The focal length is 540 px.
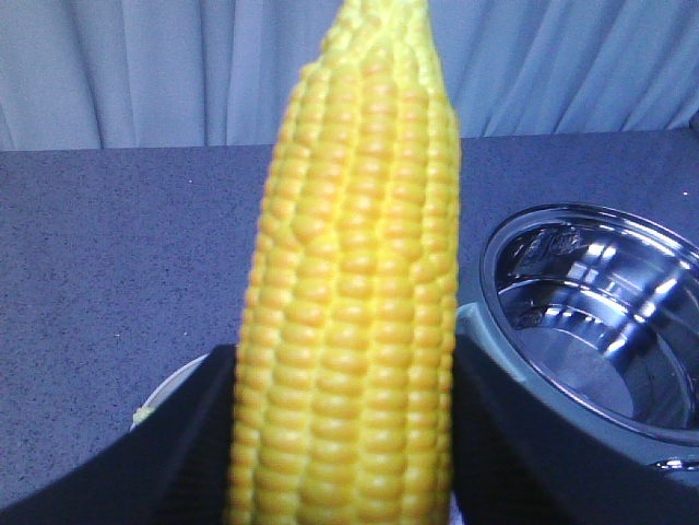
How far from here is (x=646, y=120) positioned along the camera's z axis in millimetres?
897

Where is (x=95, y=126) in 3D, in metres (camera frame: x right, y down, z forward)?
(-0.288, -0.134, 0.647)

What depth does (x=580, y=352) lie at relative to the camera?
0.53 meters

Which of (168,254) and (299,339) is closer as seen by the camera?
(299,339)

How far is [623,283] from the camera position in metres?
0.52

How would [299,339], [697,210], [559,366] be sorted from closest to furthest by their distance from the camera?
[299,339], [559,366], [697,210]

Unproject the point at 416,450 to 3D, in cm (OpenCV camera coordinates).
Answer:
(1.1, 2.9, 7.5)

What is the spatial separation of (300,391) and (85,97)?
627 mm

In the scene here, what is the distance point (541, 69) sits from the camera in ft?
2.49

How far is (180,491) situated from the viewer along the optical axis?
0.07 m

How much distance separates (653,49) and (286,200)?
2.881 feet

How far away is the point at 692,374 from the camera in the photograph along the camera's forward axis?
452 mm

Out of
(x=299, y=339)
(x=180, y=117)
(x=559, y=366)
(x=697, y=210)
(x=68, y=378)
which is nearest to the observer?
(x=299, y=339)

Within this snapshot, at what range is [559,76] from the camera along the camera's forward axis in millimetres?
780

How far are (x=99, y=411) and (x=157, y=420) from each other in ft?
1.33

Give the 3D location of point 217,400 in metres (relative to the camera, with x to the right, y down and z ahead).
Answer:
(-0.020, 0.027, 0.092)

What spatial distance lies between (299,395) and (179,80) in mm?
616

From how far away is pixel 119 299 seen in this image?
0.52 m

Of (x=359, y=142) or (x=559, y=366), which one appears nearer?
(x=359, y=142)

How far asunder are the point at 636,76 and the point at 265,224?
890mm

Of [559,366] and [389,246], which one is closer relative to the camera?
[389,246]

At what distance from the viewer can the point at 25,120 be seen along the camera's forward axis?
1.995ft
